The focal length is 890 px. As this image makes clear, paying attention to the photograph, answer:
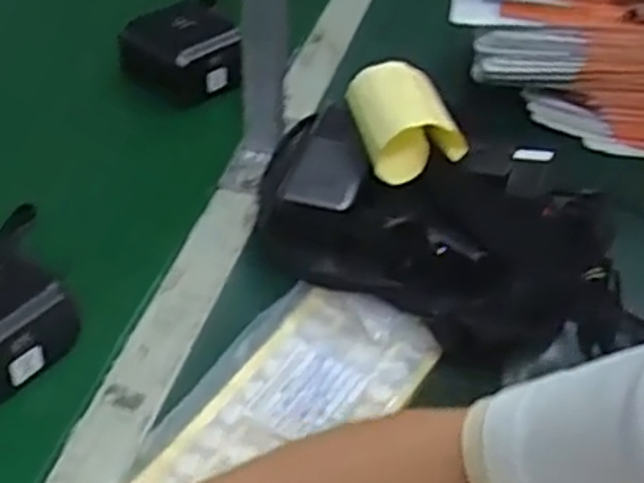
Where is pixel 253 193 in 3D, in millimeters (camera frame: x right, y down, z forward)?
(-52, -37, 680)

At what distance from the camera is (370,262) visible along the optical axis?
57.1 centimetres

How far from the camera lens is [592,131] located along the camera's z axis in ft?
2.451

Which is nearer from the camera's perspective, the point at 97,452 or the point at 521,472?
the point at 521,472

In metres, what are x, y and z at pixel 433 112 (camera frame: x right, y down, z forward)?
(0.078, -0.090, 0.624)

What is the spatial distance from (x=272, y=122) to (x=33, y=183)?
0.262 m

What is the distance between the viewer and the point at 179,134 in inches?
31.86

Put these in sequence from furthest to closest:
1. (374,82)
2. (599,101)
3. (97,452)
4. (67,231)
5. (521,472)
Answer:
(67,231), (599,101), (374,82), (97,452), (521,472)

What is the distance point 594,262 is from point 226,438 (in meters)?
0.282

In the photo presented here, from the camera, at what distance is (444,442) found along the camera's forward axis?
387mm

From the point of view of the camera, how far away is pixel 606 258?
0.618 metres

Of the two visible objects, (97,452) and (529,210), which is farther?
(529,210)

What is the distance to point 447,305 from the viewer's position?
55.5cm

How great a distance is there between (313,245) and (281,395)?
0.110 m

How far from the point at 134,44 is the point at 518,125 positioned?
0.338 m

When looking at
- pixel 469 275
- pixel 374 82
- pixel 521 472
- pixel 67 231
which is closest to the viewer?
pixel 521 472

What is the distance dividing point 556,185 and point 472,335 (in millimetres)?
144

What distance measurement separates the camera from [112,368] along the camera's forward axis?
0.559m

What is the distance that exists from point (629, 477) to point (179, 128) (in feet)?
1.879

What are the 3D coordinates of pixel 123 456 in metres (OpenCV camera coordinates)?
(-0.112, 0.121, 0.505)

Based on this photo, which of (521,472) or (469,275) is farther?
(469,275)

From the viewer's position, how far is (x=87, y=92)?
79.2 cm

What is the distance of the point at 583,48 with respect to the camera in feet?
2.315
